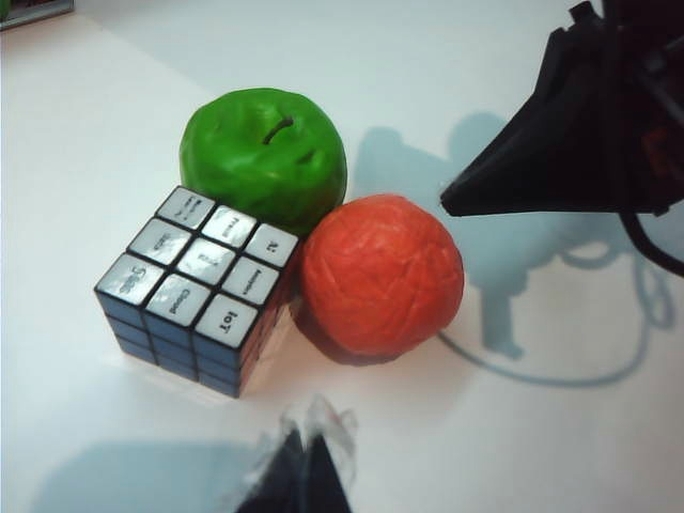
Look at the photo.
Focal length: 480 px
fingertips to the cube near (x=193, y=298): 9 cm
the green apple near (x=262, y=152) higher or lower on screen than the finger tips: higher
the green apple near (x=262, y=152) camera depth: 20 cm
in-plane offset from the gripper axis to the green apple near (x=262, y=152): left by 3 cm, up by 2 cm
